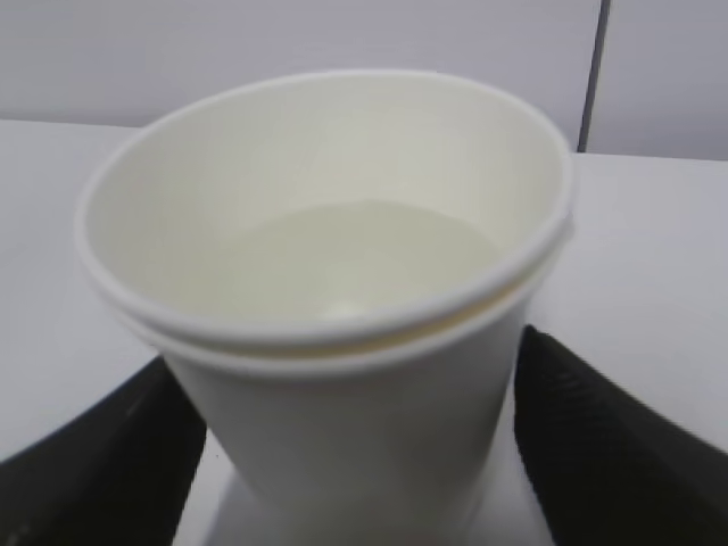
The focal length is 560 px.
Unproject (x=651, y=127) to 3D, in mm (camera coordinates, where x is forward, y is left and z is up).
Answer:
(246, -125, 55)

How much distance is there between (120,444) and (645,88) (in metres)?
0.24

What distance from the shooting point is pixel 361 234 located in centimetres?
12.5

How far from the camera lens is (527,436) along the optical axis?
11.4cm

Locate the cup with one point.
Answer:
(341, 341)

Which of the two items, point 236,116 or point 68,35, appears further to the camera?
point 68,35

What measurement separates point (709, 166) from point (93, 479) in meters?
0.25

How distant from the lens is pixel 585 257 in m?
0.20

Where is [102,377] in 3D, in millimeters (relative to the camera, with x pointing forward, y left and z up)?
(173, 81, -38)

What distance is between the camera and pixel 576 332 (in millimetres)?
169

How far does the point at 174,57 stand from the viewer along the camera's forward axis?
293 millimetres

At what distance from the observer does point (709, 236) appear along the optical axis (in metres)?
0.20

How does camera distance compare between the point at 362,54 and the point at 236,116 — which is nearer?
the point at 236,116

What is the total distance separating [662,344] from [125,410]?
14.4 cm

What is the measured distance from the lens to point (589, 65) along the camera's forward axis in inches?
9.29

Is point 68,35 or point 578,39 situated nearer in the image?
point 578,39

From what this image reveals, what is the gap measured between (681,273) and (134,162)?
0.17 metres

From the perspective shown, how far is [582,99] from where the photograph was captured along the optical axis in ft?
0.80
